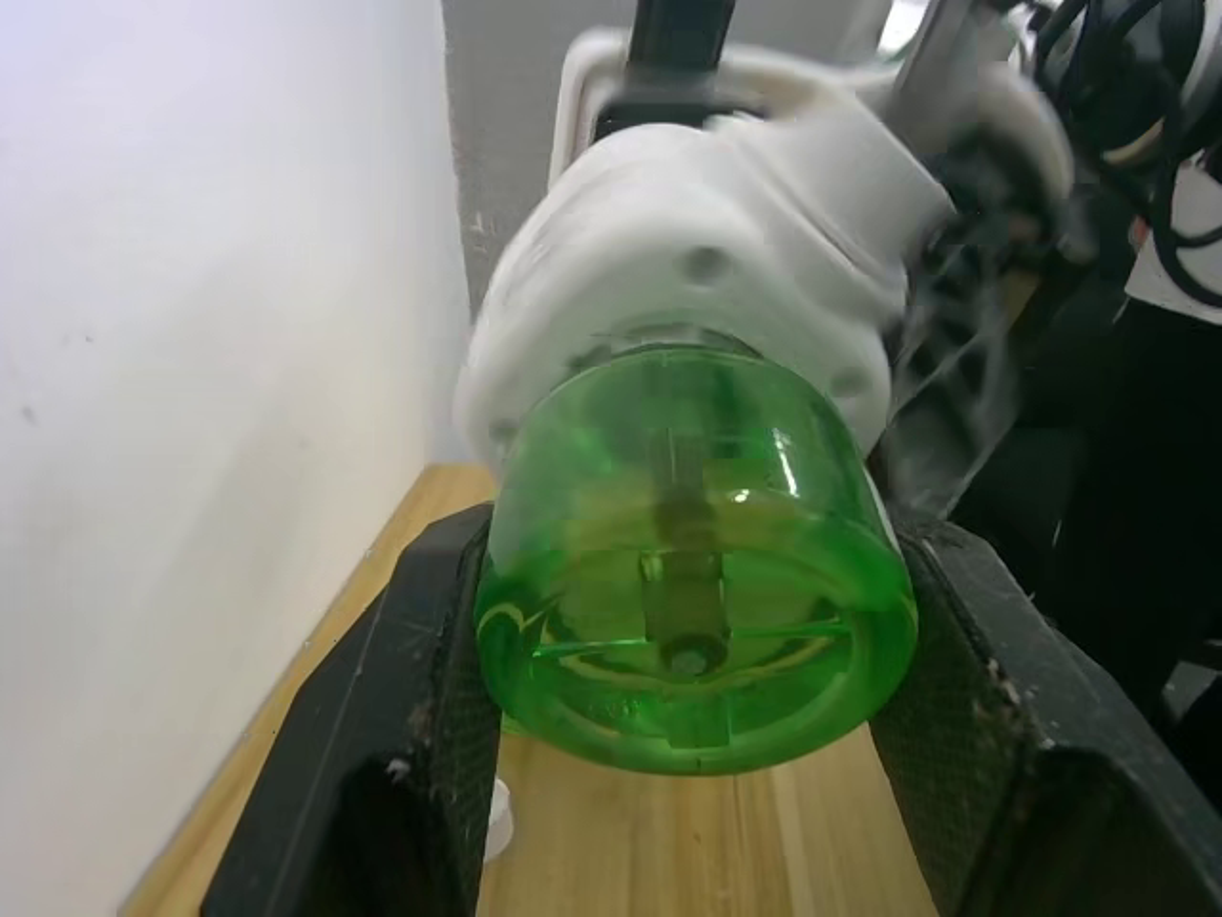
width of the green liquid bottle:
1.5 in.
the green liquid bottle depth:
2.8 in.
